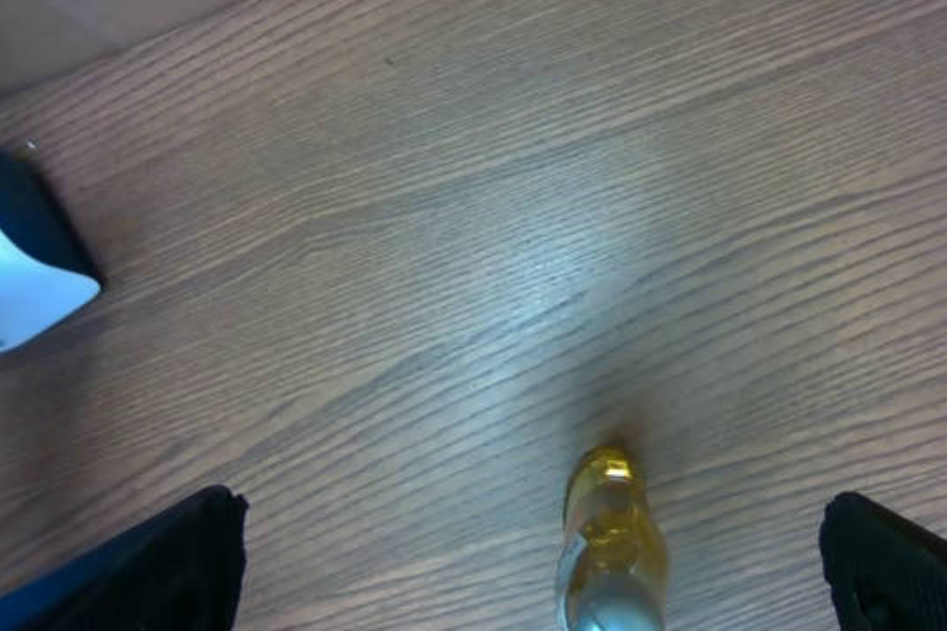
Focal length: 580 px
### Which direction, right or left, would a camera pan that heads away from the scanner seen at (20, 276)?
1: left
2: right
2

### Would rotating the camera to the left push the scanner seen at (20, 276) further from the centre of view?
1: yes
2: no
2

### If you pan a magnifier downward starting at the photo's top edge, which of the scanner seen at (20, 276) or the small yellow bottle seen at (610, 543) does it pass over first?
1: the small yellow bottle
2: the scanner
2

